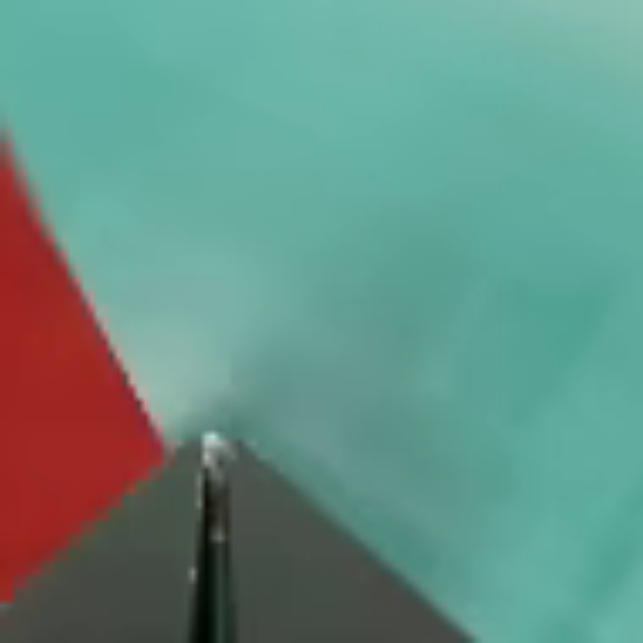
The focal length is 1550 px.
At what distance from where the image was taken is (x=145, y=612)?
12.4 cm

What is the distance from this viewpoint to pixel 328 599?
0.416ft

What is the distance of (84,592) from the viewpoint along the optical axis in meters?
0.126

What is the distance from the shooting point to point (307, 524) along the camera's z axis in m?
0.143

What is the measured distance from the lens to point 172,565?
134mm
